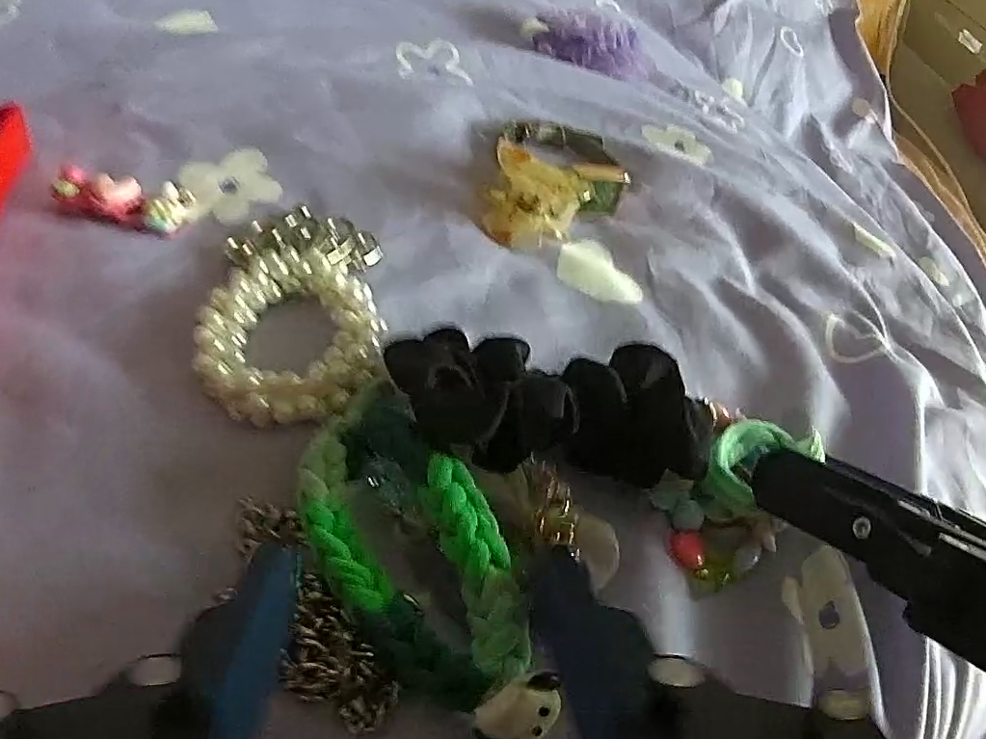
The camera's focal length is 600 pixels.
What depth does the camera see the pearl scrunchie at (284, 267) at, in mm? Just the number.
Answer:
180
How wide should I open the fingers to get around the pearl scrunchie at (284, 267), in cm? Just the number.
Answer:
5.3
